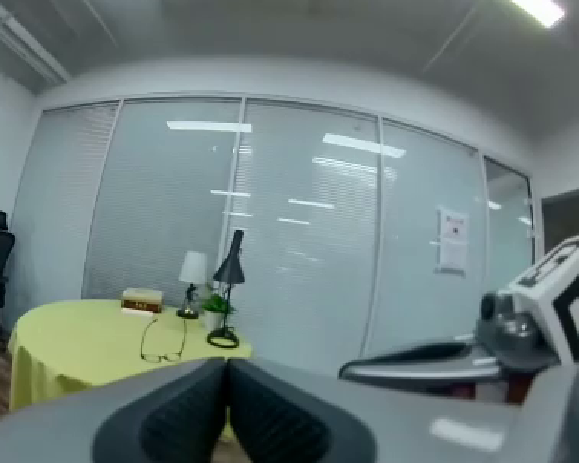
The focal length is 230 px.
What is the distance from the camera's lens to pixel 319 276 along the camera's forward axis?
163.5 cm

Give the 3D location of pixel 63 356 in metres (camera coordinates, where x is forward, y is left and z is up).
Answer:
(0.401, 0.622, -0.371)

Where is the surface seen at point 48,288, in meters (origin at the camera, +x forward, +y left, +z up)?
(1.275, 2.070, -0.511)

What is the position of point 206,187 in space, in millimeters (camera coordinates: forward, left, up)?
(1609, 600, 331)

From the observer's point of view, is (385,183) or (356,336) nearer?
(356,336)

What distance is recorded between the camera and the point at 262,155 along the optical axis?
171.3 centimetres

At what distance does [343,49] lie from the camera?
1.99 m

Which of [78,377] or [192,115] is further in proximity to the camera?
[192,115]

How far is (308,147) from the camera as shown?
5.836ft

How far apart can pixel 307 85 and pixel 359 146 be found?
2.248 feet

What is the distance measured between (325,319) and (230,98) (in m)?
1.87

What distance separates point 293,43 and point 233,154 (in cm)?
132.3

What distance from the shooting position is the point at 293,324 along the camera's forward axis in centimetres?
155.6

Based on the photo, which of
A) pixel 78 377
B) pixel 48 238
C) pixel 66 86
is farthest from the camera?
pixel 66 86

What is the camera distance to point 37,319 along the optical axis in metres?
0.51

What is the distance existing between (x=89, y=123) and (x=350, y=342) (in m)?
2.95

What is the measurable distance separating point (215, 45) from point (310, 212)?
6.041ft

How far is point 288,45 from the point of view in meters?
1.92

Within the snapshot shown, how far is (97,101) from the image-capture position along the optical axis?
156.3 centimetres

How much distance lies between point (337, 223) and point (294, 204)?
0.33 metres

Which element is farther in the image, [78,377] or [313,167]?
[313,167]

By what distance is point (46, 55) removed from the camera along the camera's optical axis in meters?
1.13

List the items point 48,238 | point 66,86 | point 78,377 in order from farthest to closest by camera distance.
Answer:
point 66,86, point 48,238, point 78,377
